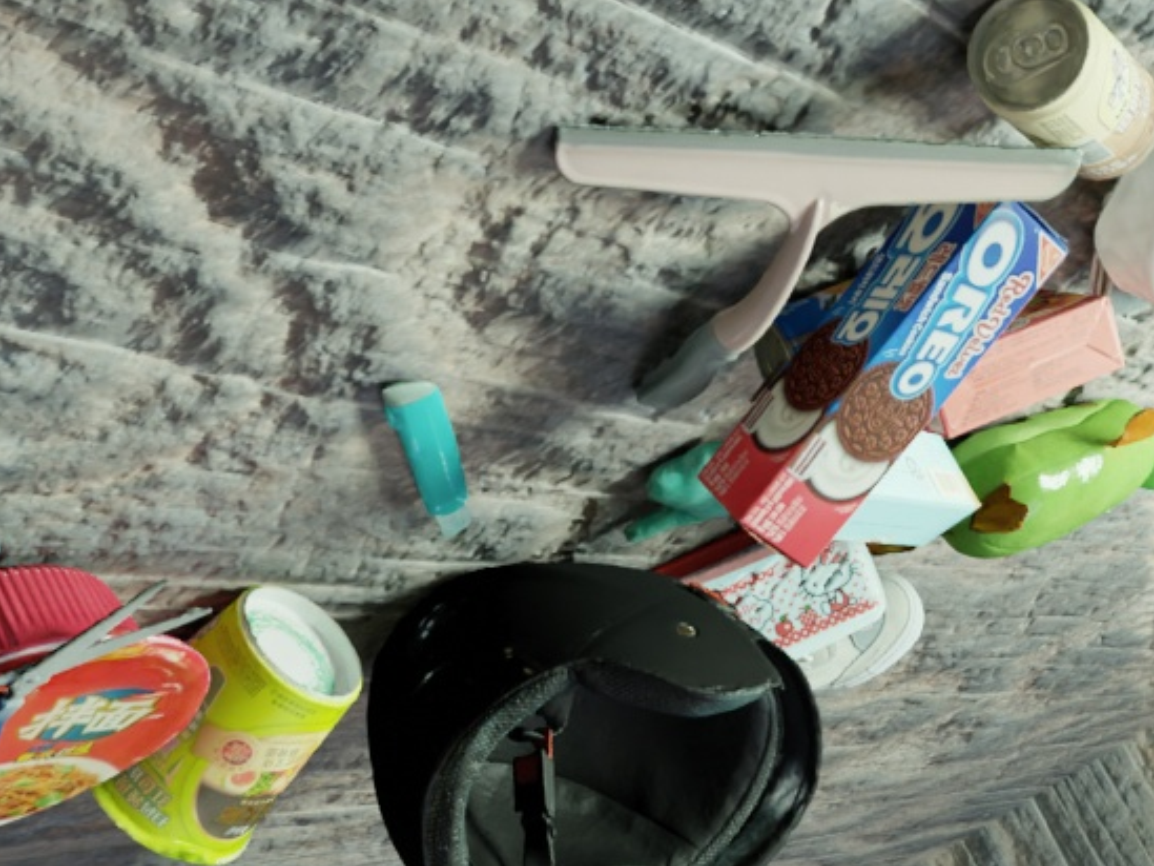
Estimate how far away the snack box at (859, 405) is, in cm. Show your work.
Endpoints: (1020, 201), (744, 531)
Physical size ~ 21.2 cm
Size in the image = sqrt((1020 - 744)**2 + (531 - 201)**2) = 430 px
Focal length ~ 1930 px
Distance from the camera = focal length * physical size / size in the image = 1930 * 21.2 / 430 = 95.2 cm
